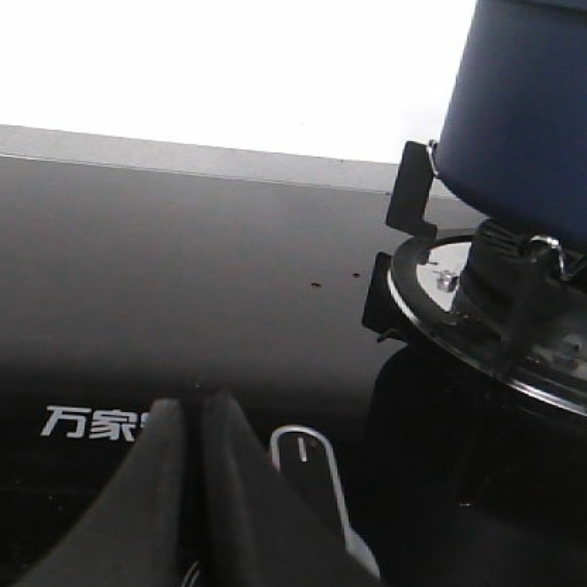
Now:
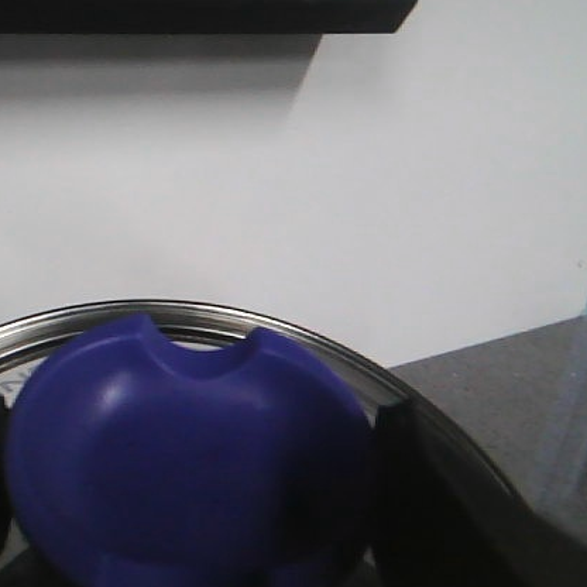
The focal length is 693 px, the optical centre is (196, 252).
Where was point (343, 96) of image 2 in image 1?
out of view
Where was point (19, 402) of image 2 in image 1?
moved
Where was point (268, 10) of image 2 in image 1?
out of view
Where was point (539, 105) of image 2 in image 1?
out of view
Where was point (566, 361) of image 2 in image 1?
out of view
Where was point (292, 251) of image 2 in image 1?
out of view
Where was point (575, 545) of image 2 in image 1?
on the gripper
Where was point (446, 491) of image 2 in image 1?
on the gripper
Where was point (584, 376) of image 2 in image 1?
out of view
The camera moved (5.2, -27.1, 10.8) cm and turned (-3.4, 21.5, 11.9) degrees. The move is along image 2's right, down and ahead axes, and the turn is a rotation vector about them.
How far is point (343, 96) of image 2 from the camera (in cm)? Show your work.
Same point in image 1: out of view, so can't triangulate
Estimated depth ≈ 48.1 cm
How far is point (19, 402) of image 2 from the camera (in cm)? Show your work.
Same point in image 1: it moved, so can't triangulate
Estimated depth ≈ 11.5 cm
